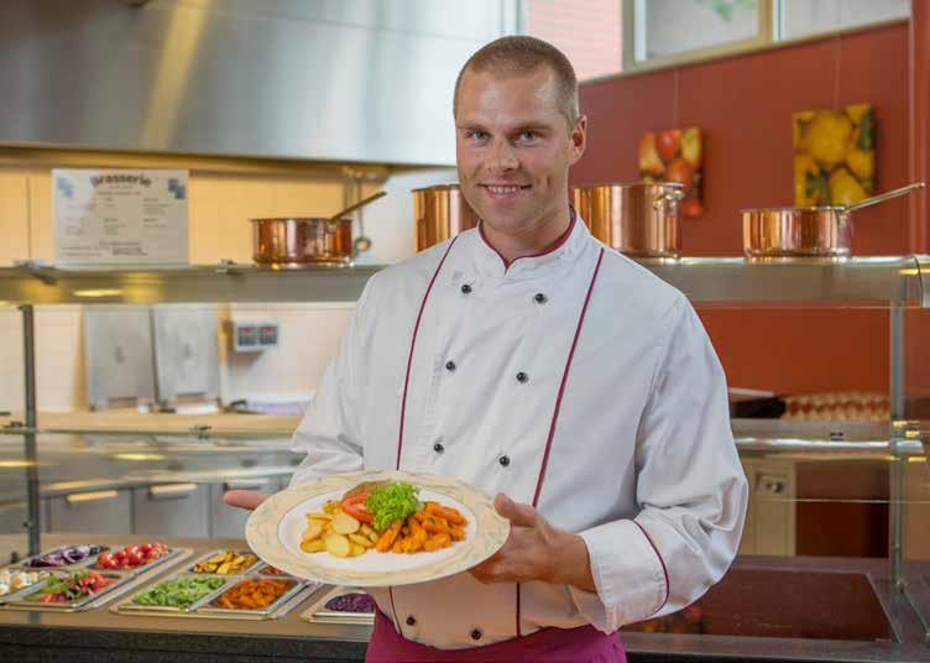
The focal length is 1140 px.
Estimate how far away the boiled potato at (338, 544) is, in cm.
149.1
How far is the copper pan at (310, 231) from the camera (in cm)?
251.0
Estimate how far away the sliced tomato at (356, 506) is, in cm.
155.0
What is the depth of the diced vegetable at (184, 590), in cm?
259.4
